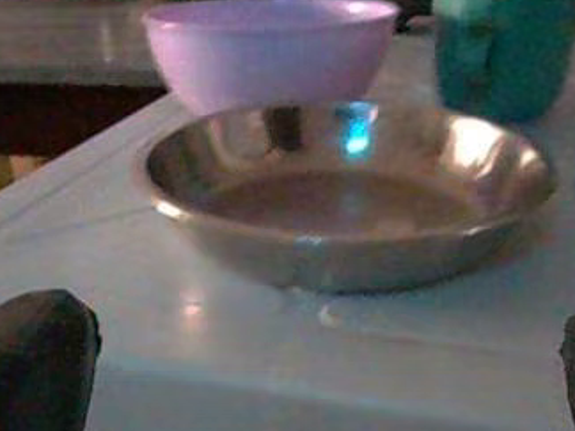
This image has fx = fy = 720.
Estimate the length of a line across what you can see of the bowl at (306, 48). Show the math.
True size ≈ 12.5 cm
Edges: (156, 61), (390, 41)
Apparent size = √((390 − 156)² + (61 − 41)²) = 235 px
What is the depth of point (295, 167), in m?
0.327
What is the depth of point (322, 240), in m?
0.211
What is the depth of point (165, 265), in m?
0.263
